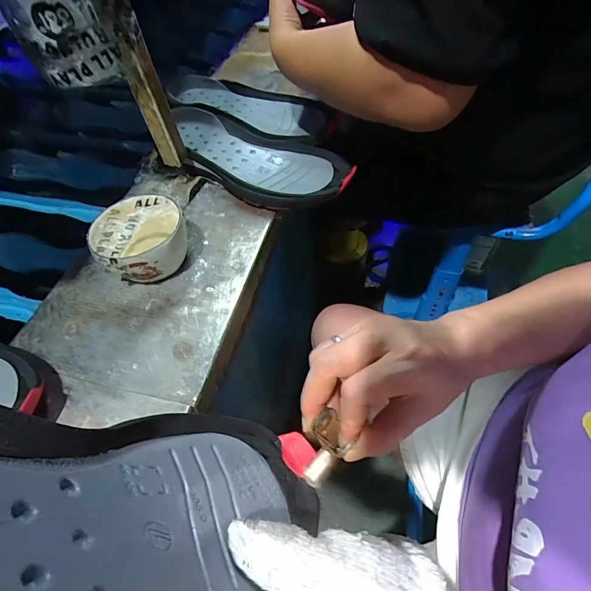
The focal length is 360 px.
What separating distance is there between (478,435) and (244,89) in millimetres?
649

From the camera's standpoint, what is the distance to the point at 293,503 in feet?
0.749

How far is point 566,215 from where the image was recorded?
1.818 feet

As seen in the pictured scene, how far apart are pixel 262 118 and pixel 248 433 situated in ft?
1.747

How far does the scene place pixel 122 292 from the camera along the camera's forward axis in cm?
44.5

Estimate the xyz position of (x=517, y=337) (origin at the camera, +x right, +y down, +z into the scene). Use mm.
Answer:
(161, 30, 263)

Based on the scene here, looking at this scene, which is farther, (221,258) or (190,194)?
(190,194)

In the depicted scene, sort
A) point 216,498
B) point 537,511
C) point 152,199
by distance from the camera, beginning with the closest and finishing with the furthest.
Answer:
point 216,498 < point 537,511 < point 152,199

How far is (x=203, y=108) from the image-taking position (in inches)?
23.33

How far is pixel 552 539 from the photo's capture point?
0.671 feet

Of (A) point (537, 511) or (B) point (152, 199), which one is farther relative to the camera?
(B) point (152, 199)

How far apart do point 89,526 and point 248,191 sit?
42.2cm

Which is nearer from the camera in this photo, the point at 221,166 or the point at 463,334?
the point at 463,334

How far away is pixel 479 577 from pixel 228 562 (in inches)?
8.64

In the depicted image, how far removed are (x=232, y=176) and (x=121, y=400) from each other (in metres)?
0.320

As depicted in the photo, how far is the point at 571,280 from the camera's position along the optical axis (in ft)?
0.977

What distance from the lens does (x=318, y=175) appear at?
499mm

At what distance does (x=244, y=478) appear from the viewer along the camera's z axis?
0.735ft

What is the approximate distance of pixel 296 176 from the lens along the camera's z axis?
510mm

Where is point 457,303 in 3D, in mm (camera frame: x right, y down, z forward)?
(393, 18, 882)

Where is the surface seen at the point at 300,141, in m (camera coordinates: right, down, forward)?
(0.007, -0.230, 0.543)

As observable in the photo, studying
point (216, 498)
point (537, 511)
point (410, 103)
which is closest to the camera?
point (216, 498)

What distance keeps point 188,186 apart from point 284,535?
1.558 feet
